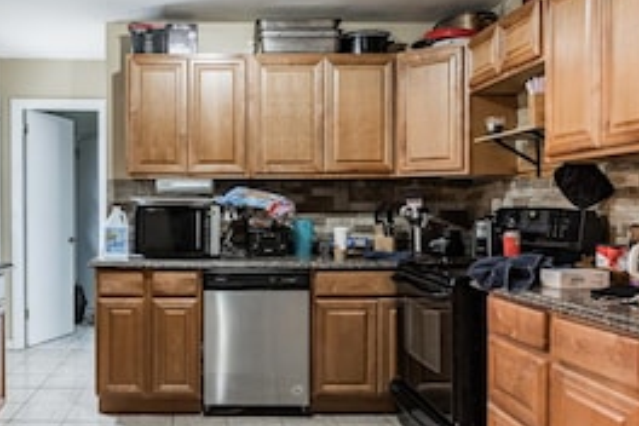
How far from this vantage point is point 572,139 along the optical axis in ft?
8.89

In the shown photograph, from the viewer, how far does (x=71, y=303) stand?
5.67m

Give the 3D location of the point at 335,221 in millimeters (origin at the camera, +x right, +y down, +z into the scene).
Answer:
(63, 56, 4407)

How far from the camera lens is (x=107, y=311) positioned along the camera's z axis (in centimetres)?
353

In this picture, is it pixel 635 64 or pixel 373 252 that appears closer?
pixel 635 64

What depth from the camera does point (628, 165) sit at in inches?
116

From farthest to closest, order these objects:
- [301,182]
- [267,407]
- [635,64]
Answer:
1. [301,182]
2. [267,407]
3. [635,64]

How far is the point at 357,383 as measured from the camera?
378 cm

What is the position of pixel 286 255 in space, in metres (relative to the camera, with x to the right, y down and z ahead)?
(-0.25, 0.28, 4.21)

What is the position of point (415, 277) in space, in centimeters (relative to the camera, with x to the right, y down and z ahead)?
(46, 33, 348)

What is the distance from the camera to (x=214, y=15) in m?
4.09

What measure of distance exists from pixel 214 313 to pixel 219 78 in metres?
1.43

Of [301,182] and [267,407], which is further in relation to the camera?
[301,182]

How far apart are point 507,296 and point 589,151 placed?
2.05 ft

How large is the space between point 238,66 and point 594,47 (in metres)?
2.05

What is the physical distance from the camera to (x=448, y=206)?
14.7ft

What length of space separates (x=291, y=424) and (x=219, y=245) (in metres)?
1.19

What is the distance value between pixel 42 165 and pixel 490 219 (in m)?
3.58

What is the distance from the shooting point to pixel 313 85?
158 inches

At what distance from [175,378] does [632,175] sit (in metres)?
2.47

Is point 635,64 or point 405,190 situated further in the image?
point 405,190

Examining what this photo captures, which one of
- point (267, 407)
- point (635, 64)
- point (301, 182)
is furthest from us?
point (301, 182)

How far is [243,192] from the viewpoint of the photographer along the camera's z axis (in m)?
4.10
